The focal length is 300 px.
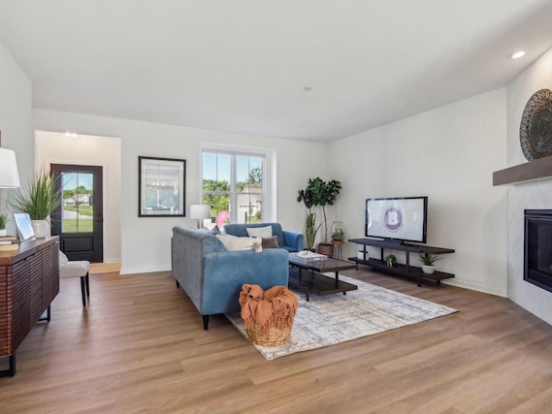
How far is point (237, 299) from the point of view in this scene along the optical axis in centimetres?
278

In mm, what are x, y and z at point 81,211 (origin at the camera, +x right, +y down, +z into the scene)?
(-3907, 98, 6013)

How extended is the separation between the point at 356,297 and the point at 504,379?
5.85 ft

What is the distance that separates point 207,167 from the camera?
5949 millimetres

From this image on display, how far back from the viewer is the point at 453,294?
12.7 feet

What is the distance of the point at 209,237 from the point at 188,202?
2906 millimetres

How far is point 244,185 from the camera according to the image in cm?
636

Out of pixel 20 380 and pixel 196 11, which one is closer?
pixel 20 380

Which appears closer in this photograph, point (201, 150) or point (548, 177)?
point (548, 177)

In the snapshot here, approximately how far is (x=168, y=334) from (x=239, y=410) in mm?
1204

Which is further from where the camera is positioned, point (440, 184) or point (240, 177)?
point (240, 177)

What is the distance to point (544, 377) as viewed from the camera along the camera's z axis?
2.00 metres

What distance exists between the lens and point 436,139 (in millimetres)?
4571

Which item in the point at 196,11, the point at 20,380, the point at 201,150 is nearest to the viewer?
the point at 20,380

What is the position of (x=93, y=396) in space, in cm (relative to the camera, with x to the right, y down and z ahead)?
(-106, 110, 175)

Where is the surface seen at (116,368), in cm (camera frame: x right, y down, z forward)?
(-108, 110, 204)

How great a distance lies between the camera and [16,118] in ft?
10.1

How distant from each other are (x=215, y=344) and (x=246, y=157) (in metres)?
4.48

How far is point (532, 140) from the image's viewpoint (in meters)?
3.19

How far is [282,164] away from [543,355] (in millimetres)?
5016

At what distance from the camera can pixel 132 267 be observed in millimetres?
5051

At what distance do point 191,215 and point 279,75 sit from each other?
2.76 meters

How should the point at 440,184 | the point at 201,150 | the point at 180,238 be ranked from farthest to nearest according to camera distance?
the point at 201,150, the point at 440,184, the point at 180,238
